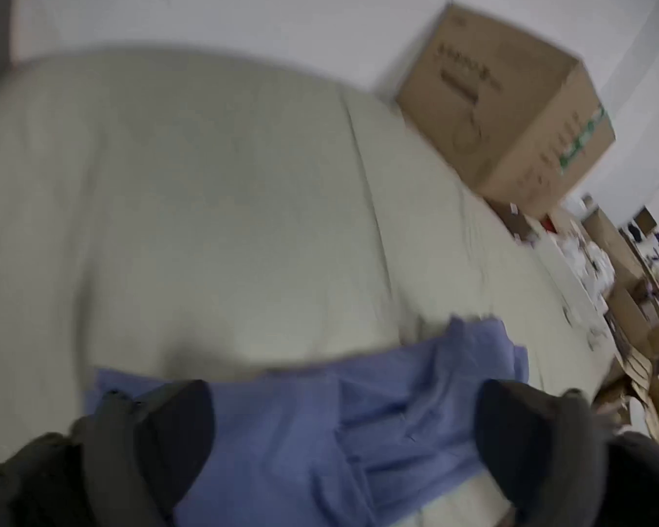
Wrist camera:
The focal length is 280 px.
Looking through the camera, the surface at (141, 59) is about 0.400 metres away.
In this photo, of the surface at (224, 38) and the surface at (150, 250), the more distant one is the surface at (224, 38).
In this image, the depth of the surface at (297, 293) is roughly 0.256 metres.
Ranking the surface at (141, 162) and the surface at (412, 141) by depth, the farther comes out as the surface at (412, 141).
Measured point to point, the surface at (236, 424) and the surface at (412, 141) are 0.719 metres apart.
Judging by eye, the surface at (236, 424) is 0.151 metres from the camera.
